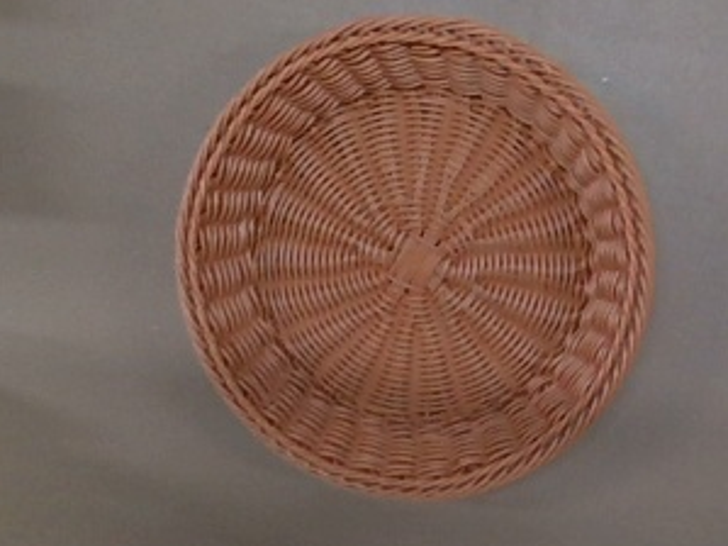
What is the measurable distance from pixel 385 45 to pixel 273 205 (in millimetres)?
129

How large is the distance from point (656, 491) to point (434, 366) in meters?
0.177

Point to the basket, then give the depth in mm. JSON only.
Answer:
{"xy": [415, 257], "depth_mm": 625}

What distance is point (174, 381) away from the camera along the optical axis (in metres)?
0.676

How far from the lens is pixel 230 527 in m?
0.680

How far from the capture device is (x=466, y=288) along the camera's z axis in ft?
2.034

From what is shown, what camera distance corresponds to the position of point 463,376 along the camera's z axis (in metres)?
0.625

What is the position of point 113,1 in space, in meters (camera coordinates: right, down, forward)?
(-0.159, -0.172, 0.656)

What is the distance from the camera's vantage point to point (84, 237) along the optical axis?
67.6 cm

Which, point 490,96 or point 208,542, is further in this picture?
point 208,542

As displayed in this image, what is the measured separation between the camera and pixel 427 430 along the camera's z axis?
2.052ft

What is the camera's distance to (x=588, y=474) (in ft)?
2.069

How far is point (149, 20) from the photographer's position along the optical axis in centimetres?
65.3

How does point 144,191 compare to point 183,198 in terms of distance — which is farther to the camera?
point 144,191

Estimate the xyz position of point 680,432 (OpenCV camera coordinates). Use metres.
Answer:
(0.215, 0.107, 0.617)

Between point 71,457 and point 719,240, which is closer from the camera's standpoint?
point 719,240

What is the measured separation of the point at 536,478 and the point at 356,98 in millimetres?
279

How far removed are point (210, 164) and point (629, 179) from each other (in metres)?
0.251
